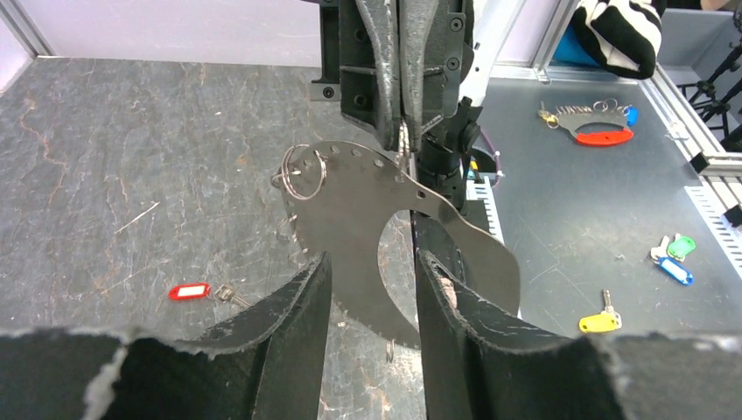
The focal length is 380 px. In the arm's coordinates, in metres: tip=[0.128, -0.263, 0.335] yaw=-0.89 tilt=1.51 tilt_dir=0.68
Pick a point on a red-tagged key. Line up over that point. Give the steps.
Red-tagged key: pixel (194, 290)
Going straight down, the gripper lands at: (367, 404)
Error right in the picture ~ -0.216 m
Error up in the picture ~ 0.125 m
Picture right, in the arm's axes = (cos(yaw), sin(yaw)) = (cos(-0.89), sin(-0.89)) = (0.629, -0.777)
Picture up, in the arm's axes = (-sin(yaw), cos(yaw)) = (0.777, 0.629)
Move = error right * picture right + error up * picture up = -0.216 * (0.629, -0.777) + 0.125 * (0.777, 0.629) = (-0.039, 0.246) m
New position = tip + move = (0.128, -0.263) + (-0.039, 0.246) = (0.089, -0.017) m
Distance to move = sqrt((-0.039)**2 + 0.246**2) = 0.249 m
Lined up before moving (within 0.02 m)? 0.249 >= 0.02, so no
